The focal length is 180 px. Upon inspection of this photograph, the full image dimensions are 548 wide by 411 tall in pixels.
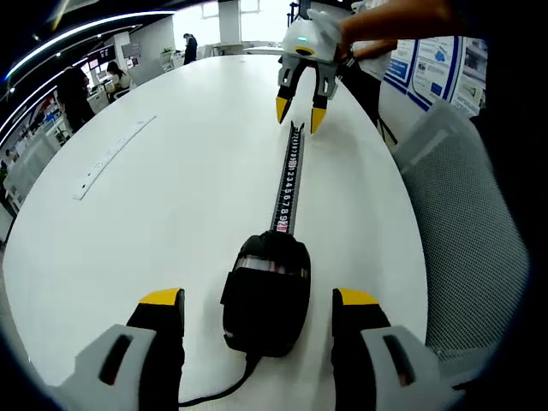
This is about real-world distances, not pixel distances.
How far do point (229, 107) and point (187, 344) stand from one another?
450 millimetres

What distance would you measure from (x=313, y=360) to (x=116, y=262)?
235mm

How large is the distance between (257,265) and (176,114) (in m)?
0.445

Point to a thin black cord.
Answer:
[215,395]

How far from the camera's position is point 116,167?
0.252m

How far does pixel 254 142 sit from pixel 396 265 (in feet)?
0.909

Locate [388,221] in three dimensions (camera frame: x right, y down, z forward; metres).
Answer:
(0.166, 0.017, 0.205)

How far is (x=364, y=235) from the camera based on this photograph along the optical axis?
0.630 feet

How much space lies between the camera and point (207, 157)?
0.852 ft

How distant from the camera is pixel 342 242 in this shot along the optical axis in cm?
18.6

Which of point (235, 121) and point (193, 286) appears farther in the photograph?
point (235, 121)

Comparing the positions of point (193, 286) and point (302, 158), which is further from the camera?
point (302, 158)

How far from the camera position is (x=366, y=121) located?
387 mm

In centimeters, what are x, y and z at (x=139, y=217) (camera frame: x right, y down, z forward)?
(-16.4, 1.2, 19.1)

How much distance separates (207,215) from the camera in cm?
19.9

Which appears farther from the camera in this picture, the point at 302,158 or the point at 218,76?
the point at 218,76

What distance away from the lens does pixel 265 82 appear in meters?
0.536

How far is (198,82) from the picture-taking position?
0.560 metres
